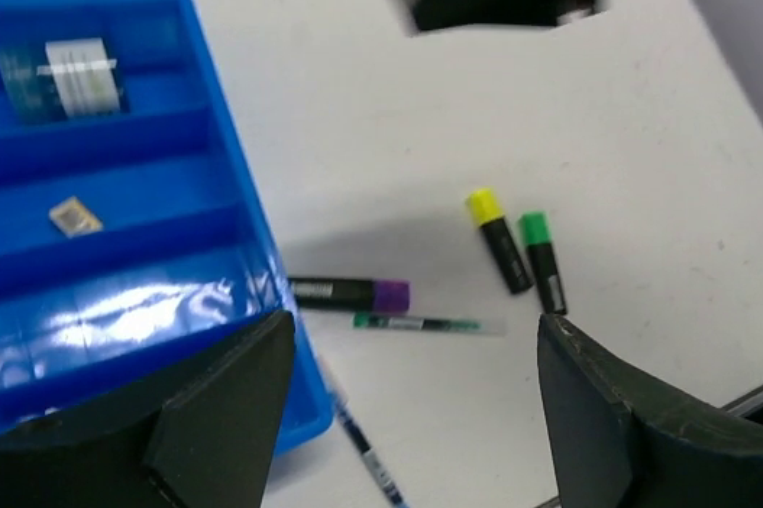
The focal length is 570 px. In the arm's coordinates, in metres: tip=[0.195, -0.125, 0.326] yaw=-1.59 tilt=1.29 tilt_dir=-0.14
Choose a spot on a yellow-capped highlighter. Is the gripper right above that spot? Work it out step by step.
Yellow-capped highlighter: pixel (484, 207)
Going straight down, the gripper lands at: (266, 428)
Offset right in the picture ≈ 0.176 m
Offset up in the picture ≈ 0.208 m
Picture right, in the arm's axes = (cos(yaw), sin(yaw)) = (cos(-1.59), sin(-1.59)) = (-0.019, -1.000)
Picture up, in the arm's axes = (-sin(yaw), cos(yaw)) = (1.000, -0.019)
Move = offset right × picture right + offset up × picture up = 0.176 × (-0.019, -1.000) + 0.208 × (1.000, -0.019) = (0.205, -0.180) m
New position = tip + move = (0.195, -0.125) + (0.205, -0.180) = (0.400, -0.305) m
Length of the move = √(0.205² + (-0.180)²) = 0.273 m
Lined up (within 0.02 m)? 0.273 ≥ 0.02, so no
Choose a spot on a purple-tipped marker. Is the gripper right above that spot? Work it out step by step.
Purple-tipped marker: pixel (314, 291)
Going straight down, the gripper lands at: (266, 428)
Offset right in the picture ≈ 0.025 m
Offset up in the picture ≈ 0.106 m
Picture right, in the arm's axes = (cos(yaw), sin(yaw)) = (cos(-1.59), sin(-1.59)) = (-0.019, -1.000)
Picture up, in the arm's axes = (-sin(yaw), cos(yaw)) = (1.000, -0.019)
Move = offset right × picture right + offset up × picture up = 0.025 × (-0.019, -1.000) + 0.106 × (1.000, -0.019) = (0.106, -0.027) m
New position = tip + move = (0.195, -0.125) + (0.106, -0.027) = (0.301, -0.152) m
Length of the move = √(0.106² + (-0.027)²) = 0.109 m
Lined up (within 0.02 m)? 0.109 ≥ 0.02, so no
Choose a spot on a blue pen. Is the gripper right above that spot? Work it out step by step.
Blue pen: pixel (368, 456)
Going straight down, the gripper lands at: (266, 428)
Offset right in the picture ≈ 0.078 m
Offset up in the picture ≈ -0.018 m
Picture right, in the arm's axes = (cos(yaw), sin(yaw)) = (cos(-1.59), sin(-1.59)) = (-0.019, -1.000)
Picture up, in the arm's axes = (-sin(yaw), cos(yaw)) = (1.000, -0.019)
Move = offset right × picture right + offset up × picture up = 0.078 × (-0.019, -1.000) + (-0.018) × (1.000, -0.019) = (-0.019, -0.078) m
New position = tip + move = (0.195, -0.125) + (-0.019, -0.078) = (0.176, -0.203) m
Length of the move = √((-0.019)² + (-0.078)²) = 0.080 m
Lined up (within 0.02 m)? 0.080 ≥ 0.02, so no
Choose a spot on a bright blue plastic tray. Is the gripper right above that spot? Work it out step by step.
Bright blue plastic tray: pixel (86, 313)
Going straight down, the gripper lands at: (266, 428)
Offset right in the picture ≈ -0.135 m
Offset up in the picture ≈ 0.073 m
Picture right, in the arm's axes = (cos(yaw), sin(yaw)) = (cos(-1.59), sin(-1.59)) = (-0.019, -1.000)
Picture up, in the arm's axes = (-sin(yaw), cos(yaw)) = (1.000, -0.019)
Move = offset right × picture right + offset up × picture up = -0.135 × (-0.019, -1.000) + 0.073 × (1.000, -0.019) = (0.076, 0.134) m
New position = tip + move = (0.195, -0.125) + (0.076, 0.134) = (0.271, 0.009) m
Length of the move = √(0.076² + 0.134²) = 0.154 m
Lined up (within 0.02 m)? 0.154 ≥ 0.02, so no
